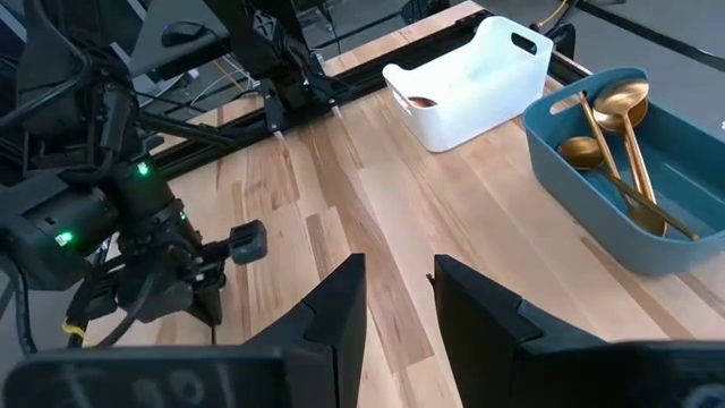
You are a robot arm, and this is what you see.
<question>To center the gripper on the teal bin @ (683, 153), go left or right?</question>
<answer>right</answer>
<question>Question for the scene: gripper goes 13 cm ahead in its facing direction — is the teal bin still beyond it?</question>
<answer>Yes</answer>
